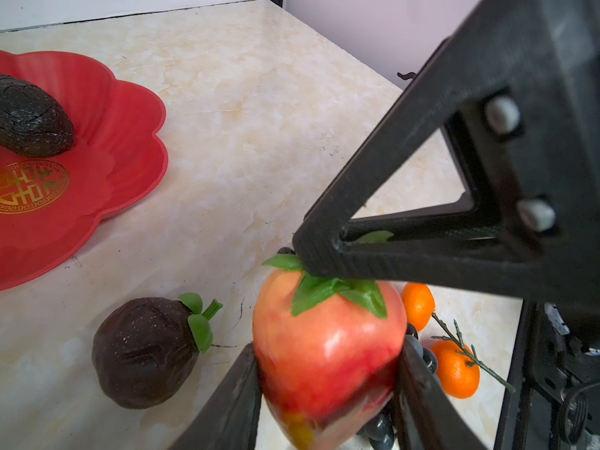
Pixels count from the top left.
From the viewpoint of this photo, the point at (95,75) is 27.8 centimeters away.
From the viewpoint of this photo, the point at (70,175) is 26.2 centimeters away.
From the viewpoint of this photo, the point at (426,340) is 23.8 centimeters away.
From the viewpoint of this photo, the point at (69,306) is 20.9 centimeters away.
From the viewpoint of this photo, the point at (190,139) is 31.8 centimeters away.
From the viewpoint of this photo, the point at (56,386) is 18.5 centimeters away.
